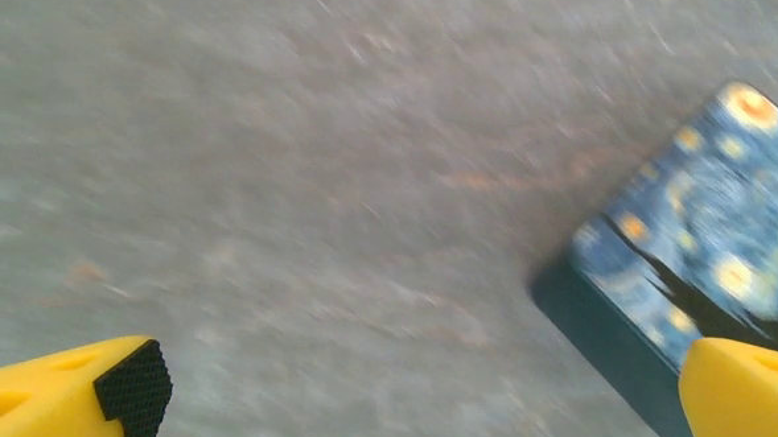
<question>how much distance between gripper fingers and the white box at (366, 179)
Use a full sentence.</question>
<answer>The camera can't see the white box from here.</answer>
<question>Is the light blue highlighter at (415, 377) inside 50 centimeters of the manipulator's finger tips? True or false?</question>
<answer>No light blue highlighter in view, so I can't say.</answer>
<question>quick check: the starry-print blue tin box at (720, 251) left or right of the tool tip
Use a full sentence.</question>
<answer>To reach the starry-print blue tin box at (720, 251), the hand has to go right.</answer>
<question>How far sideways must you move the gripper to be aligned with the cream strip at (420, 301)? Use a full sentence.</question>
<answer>I'd need a view that shows the cream strip, and this one doesn't.</answer>
